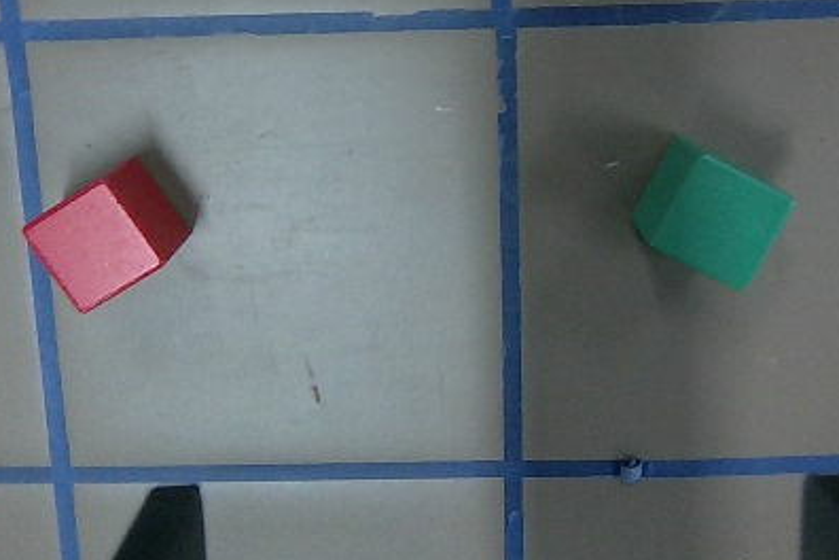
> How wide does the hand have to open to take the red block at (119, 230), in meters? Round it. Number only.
0.06
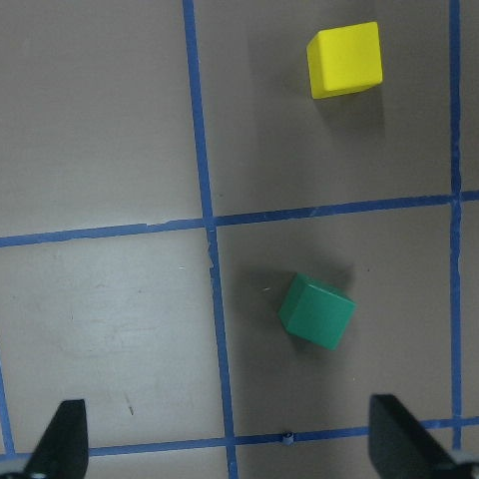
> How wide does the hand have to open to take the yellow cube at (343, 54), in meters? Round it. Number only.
0.06
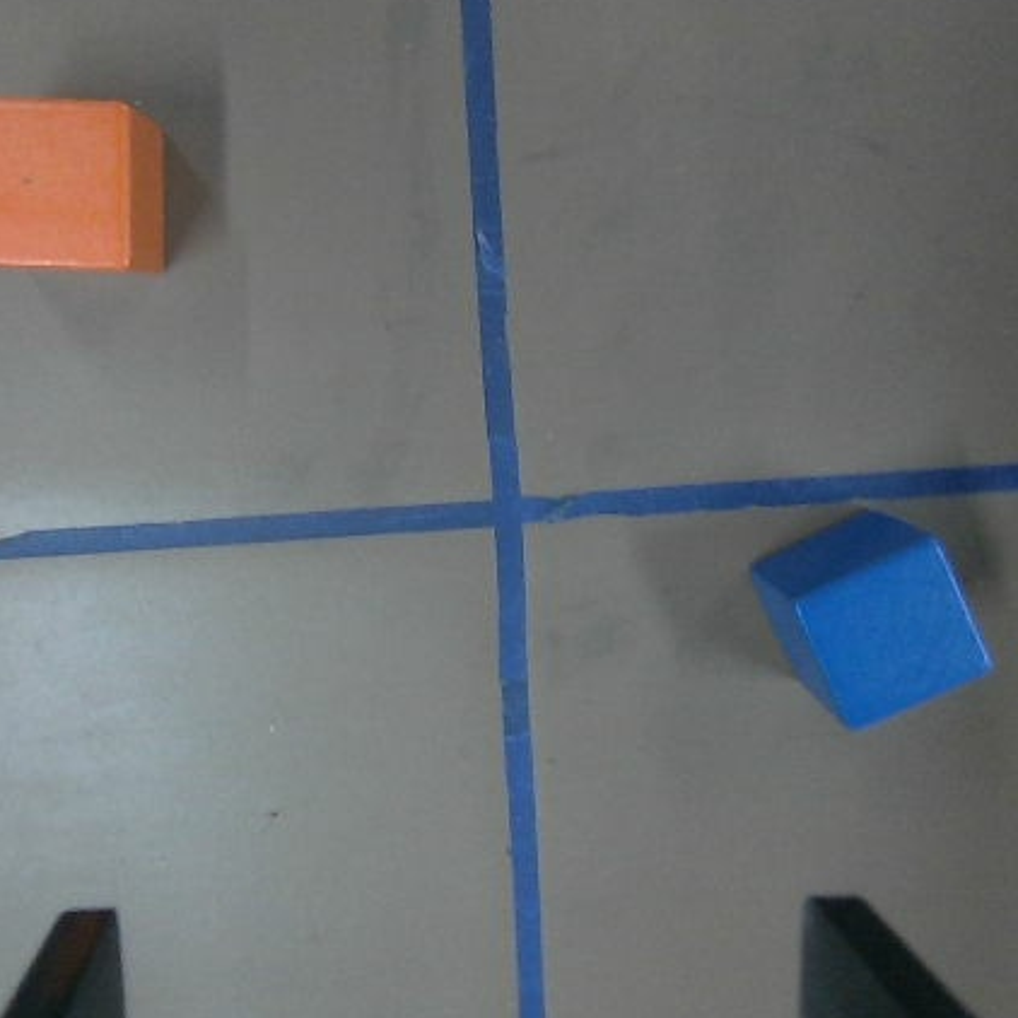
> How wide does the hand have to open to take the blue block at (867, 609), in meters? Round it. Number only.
0.06
